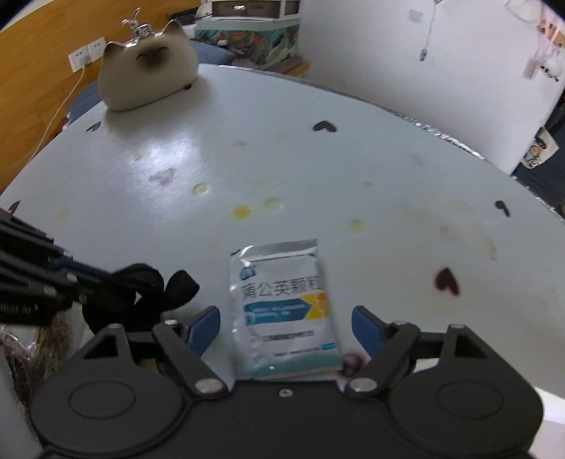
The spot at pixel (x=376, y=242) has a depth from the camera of 21.4 cm.
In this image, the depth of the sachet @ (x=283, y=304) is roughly 17.2 cm.
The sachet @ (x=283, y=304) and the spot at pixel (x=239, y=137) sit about 20.2 cm from each other.
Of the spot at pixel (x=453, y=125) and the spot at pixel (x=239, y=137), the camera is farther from the spot at pixel (x=453, y=125).
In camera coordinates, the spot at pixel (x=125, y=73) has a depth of 26.7 cm.
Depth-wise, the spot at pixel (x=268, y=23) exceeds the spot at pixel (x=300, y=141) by 41.6 cm.
